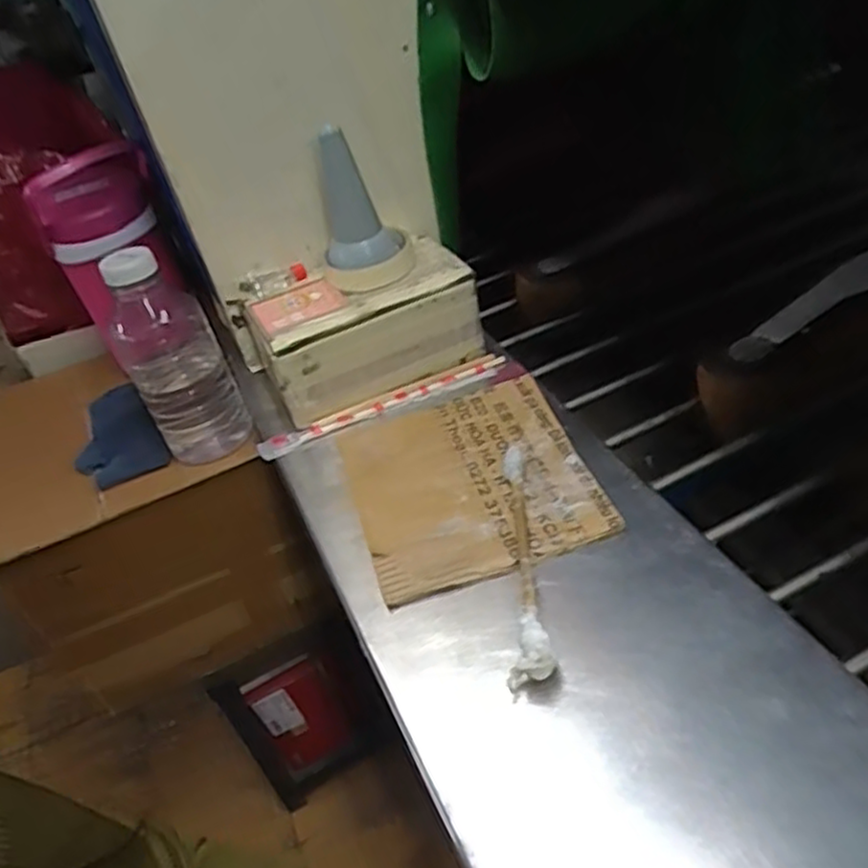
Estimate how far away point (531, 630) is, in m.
0.481
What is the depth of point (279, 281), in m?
0.667
